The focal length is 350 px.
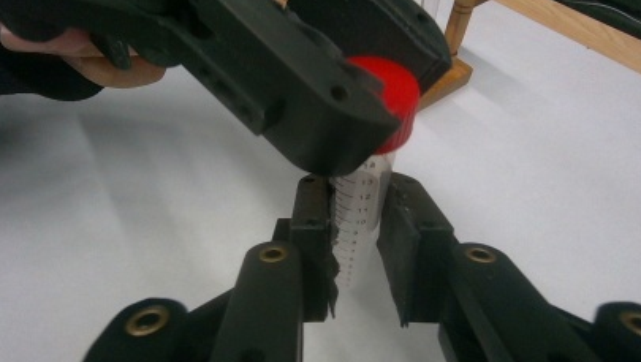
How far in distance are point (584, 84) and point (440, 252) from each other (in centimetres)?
31.6

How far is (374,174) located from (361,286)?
0.400 ft

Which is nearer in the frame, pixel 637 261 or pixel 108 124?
pixel 637 261

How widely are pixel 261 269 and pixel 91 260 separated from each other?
0.188 m

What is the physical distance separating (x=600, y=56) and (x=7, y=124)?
51.3 cm

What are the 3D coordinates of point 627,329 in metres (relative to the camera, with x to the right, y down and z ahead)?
(0.048, 0.023, 0.054)

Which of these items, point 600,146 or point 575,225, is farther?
point 600,146

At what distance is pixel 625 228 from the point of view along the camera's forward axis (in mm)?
215

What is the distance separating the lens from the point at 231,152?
25.1 centimetres

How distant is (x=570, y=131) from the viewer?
26.3cm

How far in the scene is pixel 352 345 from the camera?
17.6 cm

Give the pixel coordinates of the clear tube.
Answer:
(360, 223)

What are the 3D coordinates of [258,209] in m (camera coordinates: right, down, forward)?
(-0.040, 0.018, 0.223)

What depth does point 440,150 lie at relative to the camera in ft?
0.826

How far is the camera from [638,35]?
139.6 cm

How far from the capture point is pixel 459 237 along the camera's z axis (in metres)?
0.211

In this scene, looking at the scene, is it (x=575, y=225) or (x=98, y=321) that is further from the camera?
(x=575, y=225)

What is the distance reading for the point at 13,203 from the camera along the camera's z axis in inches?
8.90
